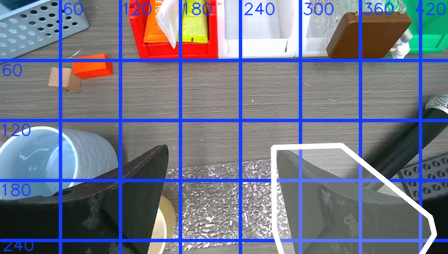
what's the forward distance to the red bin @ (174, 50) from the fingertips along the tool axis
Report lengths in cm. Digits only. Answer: 22.7
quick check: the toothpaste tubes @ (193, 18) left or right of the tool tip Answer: left
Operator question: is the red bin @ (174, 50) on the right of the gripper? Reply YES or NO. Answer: NO
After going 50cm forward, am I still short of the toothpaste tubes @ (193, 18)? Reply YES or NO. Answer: NO
